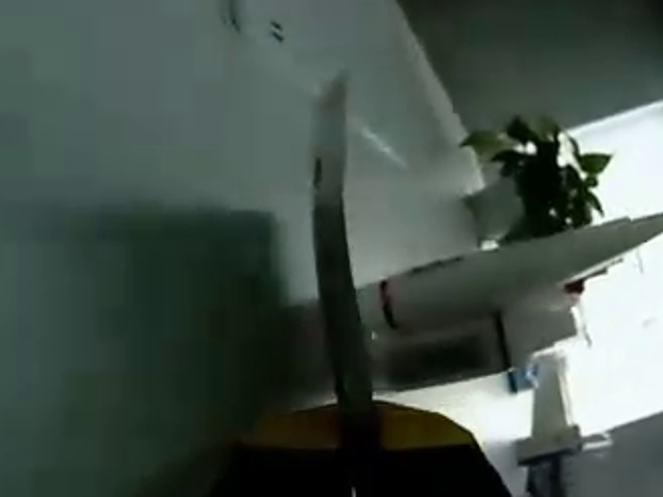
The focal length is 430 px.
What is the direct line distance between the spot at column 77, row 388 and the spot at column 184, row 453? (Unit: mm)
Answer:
Around 42 millimetres, point to point.
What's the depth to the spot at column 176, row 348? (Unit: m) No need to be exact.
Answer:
I'd estimate 0.13 metres.
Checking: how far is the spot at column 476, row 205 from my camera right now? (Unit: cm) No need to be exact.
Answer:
It's 99 centimetres away.
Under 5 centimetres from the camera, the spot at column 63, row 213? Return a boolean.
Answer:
false
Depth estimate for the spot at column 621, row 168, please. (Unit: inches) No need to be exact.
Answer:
Around 81 inches.
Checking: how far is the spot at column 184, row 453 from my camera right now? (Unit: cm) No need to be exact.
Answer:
Depth: 12 centimetres.
